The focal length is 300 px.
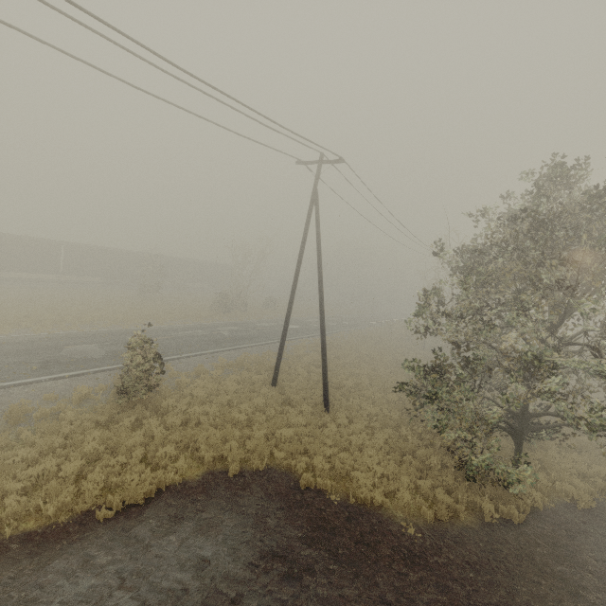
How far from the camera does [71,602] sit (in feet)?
18.9

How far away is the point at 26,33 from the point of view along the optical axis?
276 inches

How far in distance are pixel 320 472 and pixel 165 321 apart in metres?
22.1

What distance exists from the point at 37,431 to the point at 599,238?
17.5 metres

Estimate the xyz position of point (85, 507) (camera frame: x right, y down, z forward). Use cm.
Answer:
(-546, 513, 761)

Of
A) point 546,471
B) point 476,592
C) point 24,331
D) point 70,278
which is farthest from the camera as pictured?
point 70,278

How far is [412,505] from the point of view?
31.6 ft

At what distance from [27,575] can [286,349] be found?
18.2 m

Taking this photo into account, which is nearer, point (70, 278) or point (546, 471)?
point (546, 471)

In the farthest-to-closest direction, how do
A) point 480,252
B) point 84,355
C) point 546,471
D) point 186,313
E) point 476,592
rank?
point 186,313
point 84,355
point 546,471
point 480,252
point 476,592

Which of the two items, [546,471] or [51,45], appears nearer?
[51,45]

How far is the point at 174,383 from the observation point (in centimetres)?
1521

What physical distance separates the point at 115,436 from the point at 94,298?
27.4 meters

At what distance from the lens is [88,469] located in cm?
874

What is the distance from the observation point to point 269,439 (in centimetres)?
1163

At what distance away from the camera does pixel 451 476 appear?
34.0ft

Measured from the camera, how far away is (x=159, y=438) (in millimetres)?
10016

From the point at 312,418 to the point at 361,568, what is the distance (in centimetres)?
659

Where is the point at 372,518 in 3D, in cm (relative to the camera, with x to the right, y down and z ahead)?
(203, 629, 885)

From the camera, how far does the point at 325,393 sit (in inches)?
560

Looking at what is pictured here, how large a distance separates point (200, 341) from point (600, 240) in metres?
21.5
